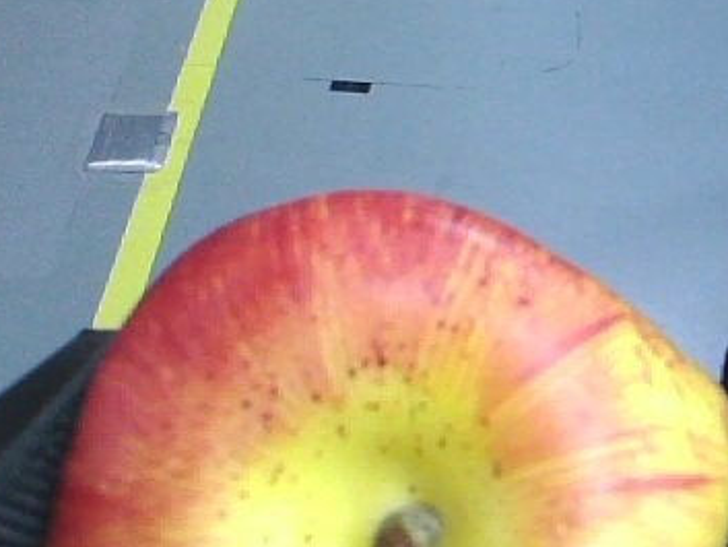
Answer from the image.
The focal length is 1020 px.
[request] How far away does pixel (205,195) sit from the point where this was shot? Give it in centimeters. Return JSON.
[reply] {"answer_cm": 149.7}
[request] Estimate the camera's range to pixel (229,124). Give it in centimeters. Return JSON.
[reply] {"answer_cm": 156.5}
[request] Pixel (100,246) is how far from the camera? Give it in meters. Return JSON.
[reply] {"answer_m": 1.475}
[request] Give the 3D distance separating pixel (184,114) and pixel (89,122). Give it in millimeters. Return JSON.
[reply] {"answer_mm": 148}
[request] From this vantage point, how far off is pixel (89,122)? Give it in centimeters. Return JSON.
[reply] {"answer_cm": 160.3}
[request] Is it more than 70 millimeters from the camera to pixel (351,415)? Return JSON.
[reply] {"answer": true}
